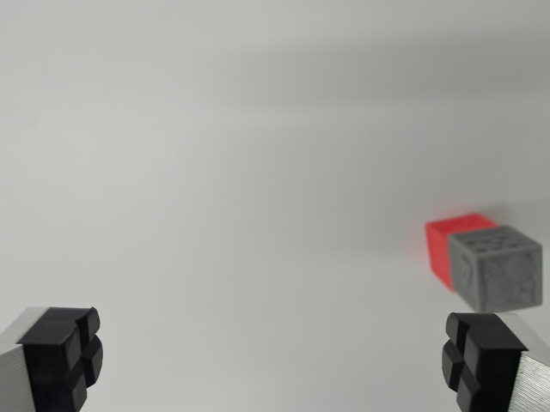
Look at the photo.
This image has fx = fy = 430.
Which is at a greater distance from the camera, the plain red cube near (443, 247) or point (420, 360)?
point (420, 360)

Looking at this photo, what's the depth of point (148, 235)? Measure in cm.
44.4

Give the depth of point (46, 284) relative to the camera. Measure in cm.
45.4

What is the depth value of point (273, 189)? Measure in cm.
43.5

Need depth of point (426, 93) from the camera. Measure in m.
0.416

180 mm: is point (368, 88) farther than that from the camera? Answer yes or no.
yes

